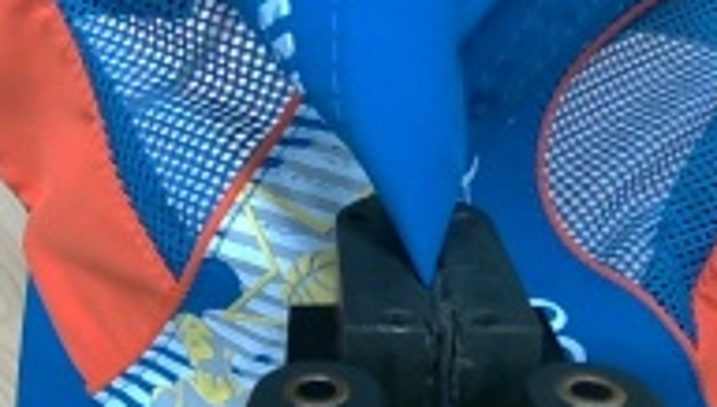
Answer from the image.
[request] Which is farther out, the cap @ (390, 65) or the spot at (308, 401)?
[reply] cap @ (390, 65)
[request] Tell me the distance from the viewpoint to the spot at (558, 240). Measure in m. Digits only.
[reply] 0.138
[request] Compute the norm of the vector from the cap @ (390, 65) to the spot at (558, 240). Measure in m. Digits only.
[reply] 0.051
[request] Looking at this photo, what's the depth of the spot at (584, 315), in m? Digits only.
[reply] 0.134
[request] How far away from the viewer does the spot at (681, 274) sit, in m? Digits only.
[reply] 0.142
